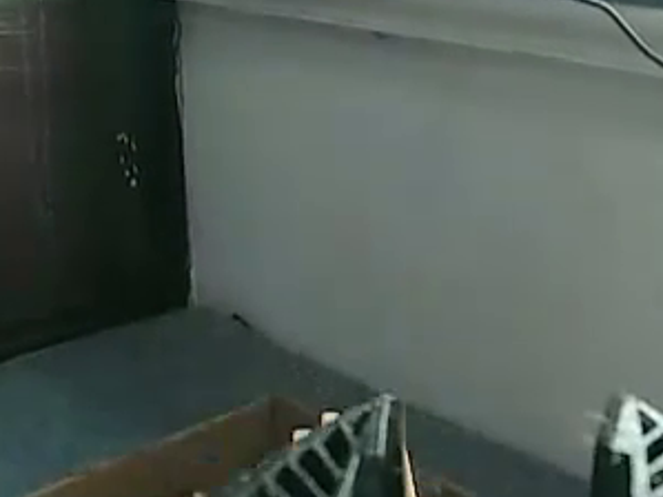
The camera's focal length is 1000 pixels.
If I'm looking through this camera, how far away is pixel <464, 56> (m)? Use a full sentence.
Pixel <464, 56> has a depth from the camera of 0.540 m.
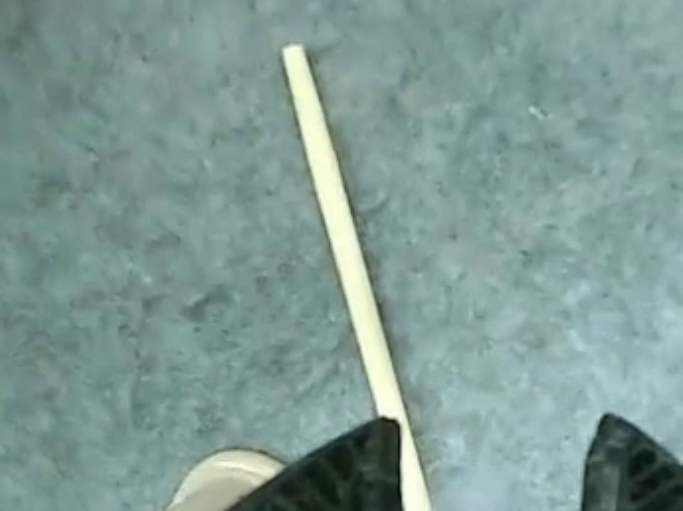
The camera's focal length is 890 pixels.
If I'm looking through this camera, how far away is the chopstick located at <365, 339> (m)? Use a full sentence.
The chopstick located at <365, 339> has a depth from the camera of 0.193 m.
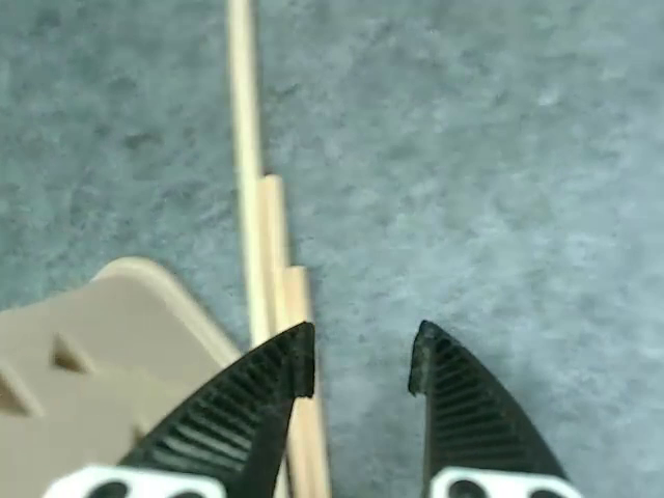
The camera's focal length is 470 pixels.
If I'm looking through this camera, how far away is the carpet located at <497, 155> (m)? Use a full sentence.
The carpet located at <497, 155> has a depth from the camera of 0.119 m.
